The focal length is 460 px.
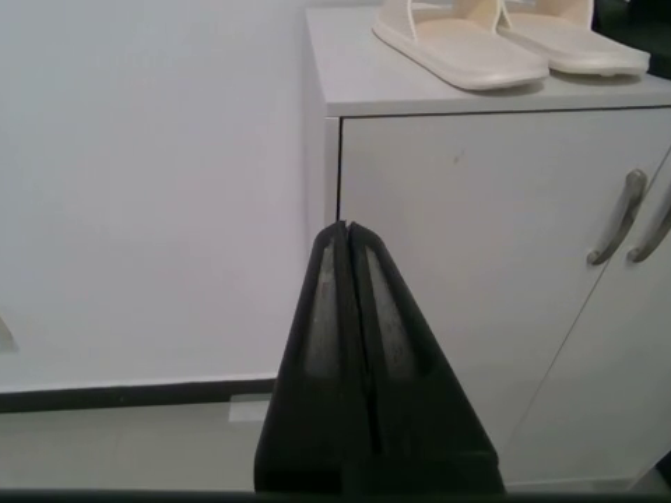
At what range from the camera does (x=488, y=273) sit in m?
0.47

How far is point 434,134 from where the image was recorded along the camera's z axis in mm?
364

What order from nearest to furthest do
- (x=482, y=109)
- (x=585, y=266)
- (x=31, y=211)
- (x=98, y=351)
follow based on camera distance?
(x=482, y=109) → (x=585, y=266) → (x=31, y=211) → (x=98, y=351)

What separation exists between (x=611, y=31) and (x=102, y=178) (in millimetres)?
658

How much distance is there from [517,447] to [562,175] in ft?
1.62

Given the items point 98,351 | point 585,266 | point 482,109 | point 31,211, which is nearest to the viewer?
point 482,109

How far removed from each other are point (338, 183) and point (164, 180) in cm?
41.0

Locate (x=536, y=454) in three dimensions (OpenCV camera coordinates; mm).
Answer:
(323, 330, 744)

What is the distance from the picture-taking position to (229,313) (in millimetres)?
869

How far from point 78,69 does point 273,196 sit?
318 mm

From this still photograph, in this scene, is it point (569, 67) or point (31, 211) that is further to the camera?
point (31, 211)

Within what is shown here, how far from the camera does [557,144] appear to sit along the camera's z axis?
390 mm

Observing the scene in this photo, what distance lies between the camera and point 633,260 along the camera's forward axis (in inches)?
18.35

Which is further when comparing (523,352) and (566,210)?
(523,352)

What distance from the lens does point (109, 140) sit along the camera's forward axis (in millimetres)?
635

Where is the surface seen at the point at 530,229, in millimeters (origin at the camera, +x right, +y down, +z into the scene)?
(183, -20, 440)

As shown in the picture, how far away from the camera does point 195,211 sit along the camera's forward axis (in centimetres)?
72.3

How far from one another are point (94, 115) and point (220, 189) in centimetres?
20.3

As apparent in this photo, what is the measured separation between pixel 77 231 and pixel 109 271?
0.304ft

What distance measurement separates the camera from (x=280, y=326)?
0.88 meters

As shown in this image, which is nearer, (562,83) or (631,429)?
(562,83)

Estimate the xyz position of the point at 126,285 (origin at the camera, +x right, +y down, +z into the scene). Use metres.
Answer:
(-0.380, 0.062, 0.795)

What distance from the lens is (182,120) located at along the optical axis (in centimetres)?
63.6
